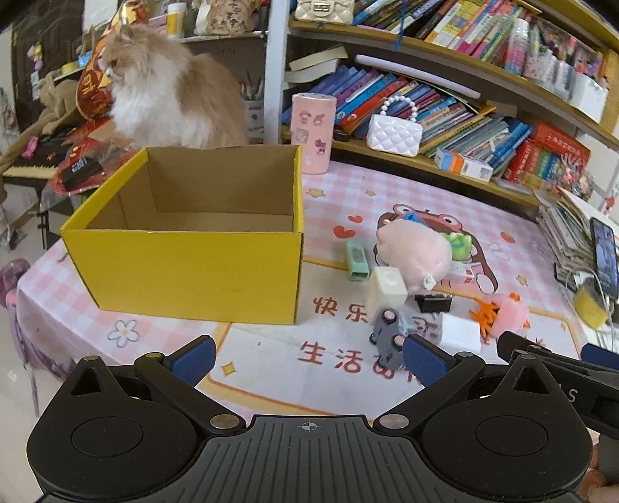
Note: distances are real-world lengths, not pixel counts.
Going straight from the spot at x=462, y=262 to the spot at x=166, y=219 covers 48.3 centimeters.
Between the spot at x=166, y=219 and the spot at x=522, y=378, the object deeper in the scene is the spot at x=166, y=219.
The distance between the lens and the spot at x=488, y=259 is 43.5 centimeters.
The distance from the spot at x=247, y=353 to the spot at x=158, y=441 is 23.0 centimeters.
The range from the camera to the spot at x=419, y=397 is 6.9 centimeters.
